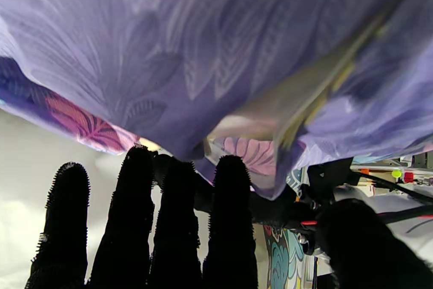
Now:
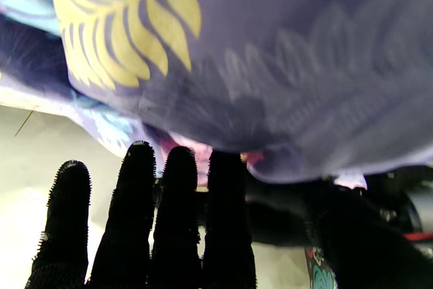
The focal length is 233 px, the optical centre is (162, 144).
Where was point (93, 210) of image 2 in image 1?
hidden
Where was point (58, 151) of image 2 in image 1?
[6, 140]
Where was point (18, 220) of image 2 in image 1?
out of view
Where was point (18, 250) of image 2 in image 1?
out of view
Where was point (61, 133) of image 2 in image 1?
[9, 120]
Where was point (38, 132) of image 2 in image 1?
out of view
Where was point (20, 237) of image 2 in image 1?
out of view
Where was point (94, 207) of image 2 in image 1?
hidden
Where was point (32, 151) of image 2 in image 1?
out of view
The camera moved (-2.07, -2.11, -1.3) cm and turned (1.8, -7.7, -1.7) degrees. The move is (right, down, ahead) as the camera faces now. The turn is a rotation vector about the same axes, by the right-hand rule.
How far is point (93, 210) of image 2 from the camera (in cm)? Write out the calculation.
Same point in image 1: hidden, so can't triangulate
Depth ≈ 69.1 cm
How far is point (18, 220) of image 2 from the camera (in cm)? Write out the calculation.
Same point in image 1: out of view, so can't triangulate
Depth ≈ 59.0 cm
